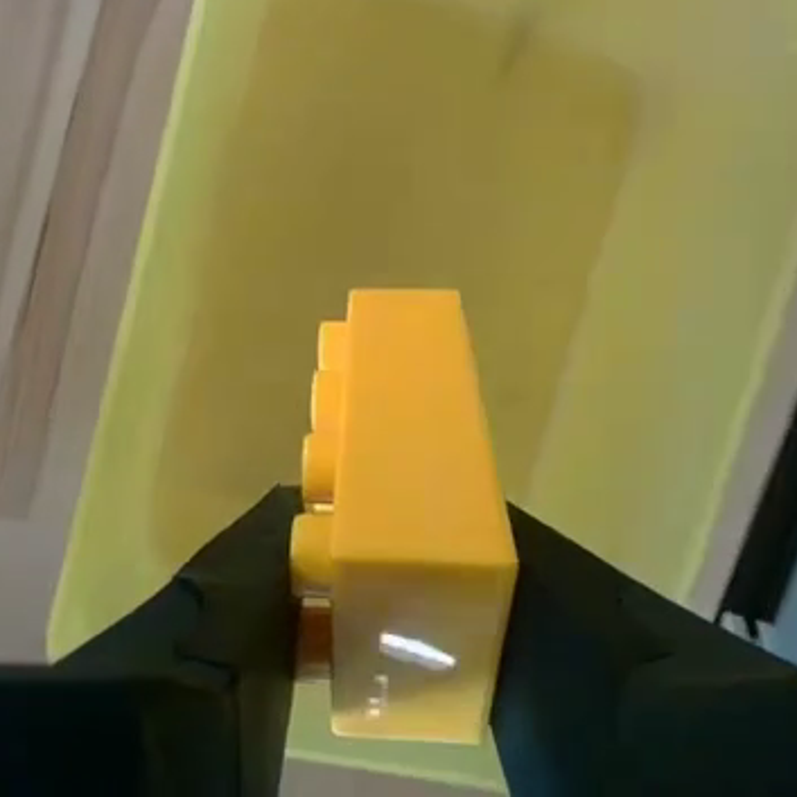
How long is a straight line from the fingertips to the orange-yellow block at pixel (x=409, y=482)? 0.025 metres from the fingertips.
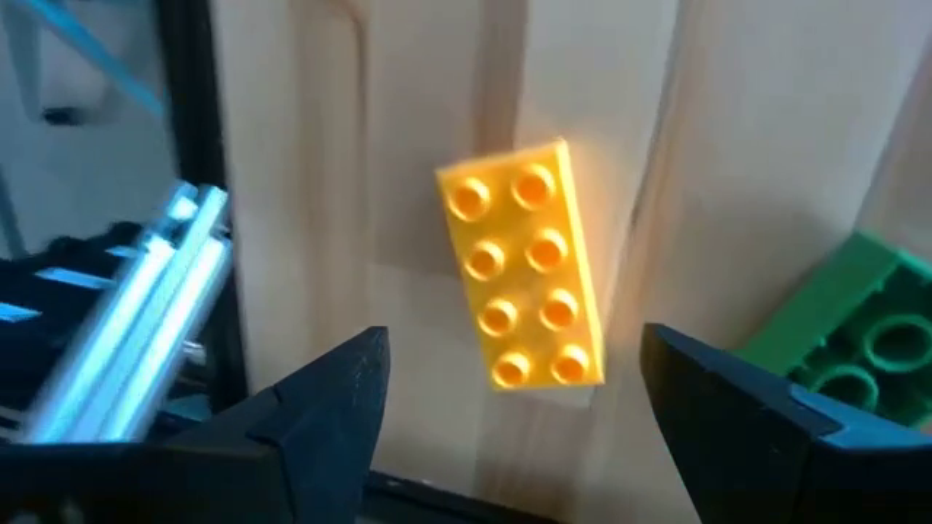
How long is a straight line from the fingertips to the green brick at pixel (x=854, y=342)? 0.076 metres from the fingertips.
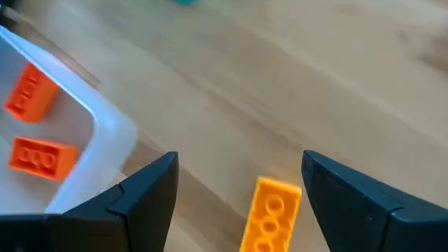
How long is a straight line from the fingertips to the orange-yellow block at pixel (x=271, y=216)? 0.097 metres from the fingertips.
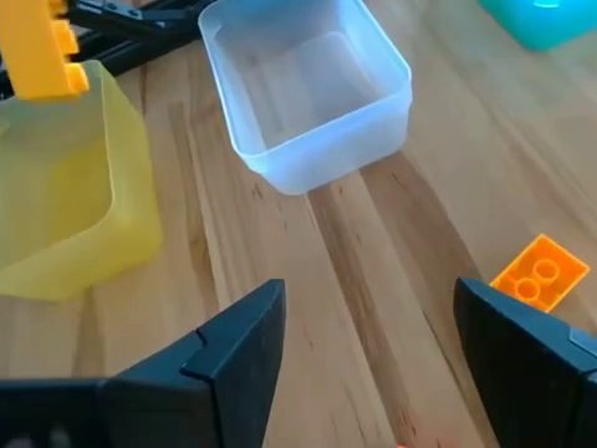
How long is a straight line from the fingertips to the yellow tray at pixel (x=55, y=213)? 0.369 metres from the fingertips.
